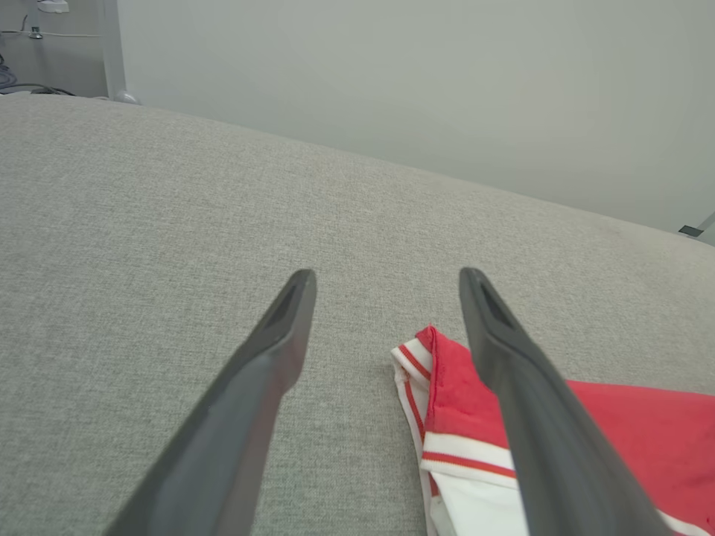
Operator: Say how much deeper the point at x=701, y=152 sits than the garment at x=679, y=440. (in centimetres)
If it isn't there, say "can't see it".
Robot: ~40.5 centimetres
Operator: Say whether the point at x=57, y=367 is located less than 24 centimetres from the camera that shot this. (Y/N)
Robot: Y
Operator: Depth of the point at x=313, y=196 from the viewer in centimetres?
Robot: ~31.4 centimetres
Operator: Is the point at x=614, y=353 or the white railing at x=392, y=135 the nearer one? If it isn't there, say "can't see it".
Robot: can't see it
